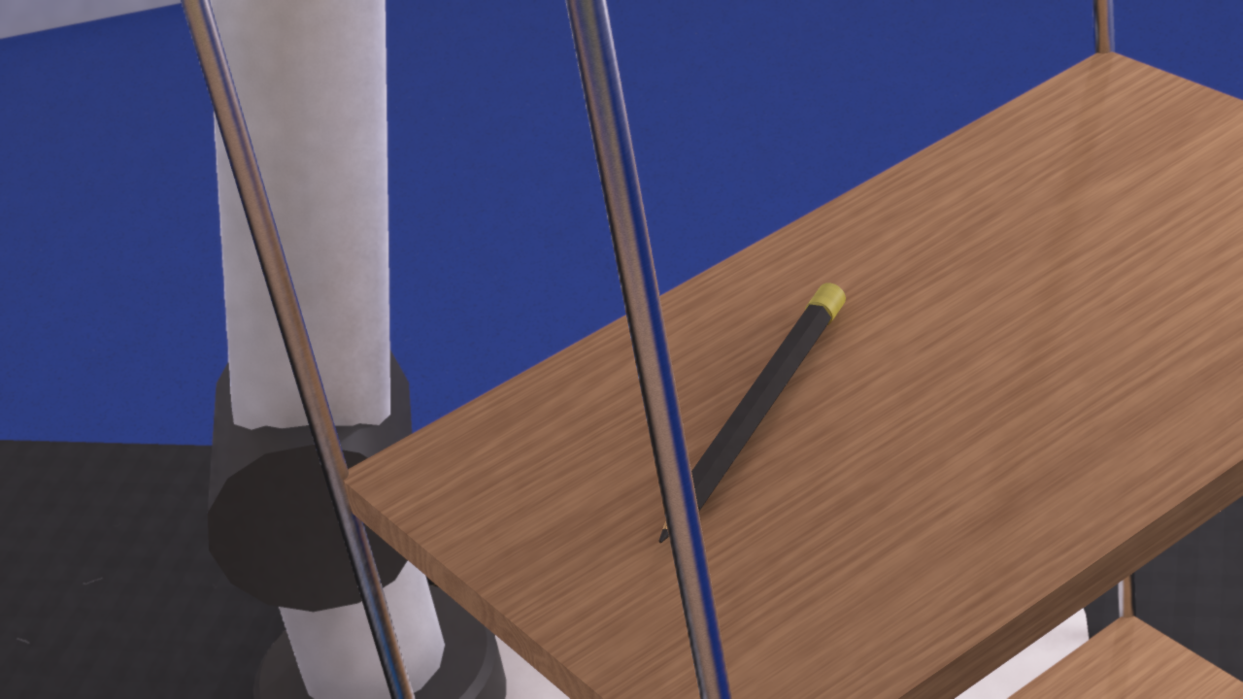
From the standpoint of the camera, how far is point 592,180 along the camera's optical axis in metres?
3.069

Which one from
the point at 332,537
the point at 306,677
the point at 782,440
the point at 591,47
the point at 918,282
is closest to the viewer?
the point at 591,47

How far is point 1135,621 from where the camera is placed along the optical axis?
1.072 meters

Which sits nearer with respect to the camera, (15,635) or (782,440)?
(782,440)

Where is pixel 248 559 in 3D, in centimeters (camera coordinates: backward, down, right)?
(-99.9, 9.6, -17.0)

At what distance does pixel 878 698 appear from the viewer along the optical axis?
0.619m

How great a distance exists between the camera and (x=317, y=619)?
3.436 ft

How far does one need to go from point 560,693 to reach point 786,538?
18.00 inches

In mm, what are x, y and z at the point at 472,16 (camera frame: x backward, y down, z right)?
(-3567, -541, -242)

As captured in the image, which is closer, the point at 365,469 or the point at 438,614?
the point at 365,469

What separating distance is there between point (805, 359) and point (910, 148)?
7.494ft

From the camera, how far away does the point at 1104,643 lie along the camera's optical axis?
1064mm

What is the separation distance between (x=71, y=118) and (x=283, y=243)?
105.76 inches

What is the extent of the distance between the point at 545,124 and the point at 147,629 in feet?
6.800

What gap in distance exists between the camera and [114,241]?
3.146 m

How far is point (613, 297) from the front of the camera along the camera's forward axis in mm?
2815

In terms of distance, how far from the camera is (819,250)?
2.670 feet
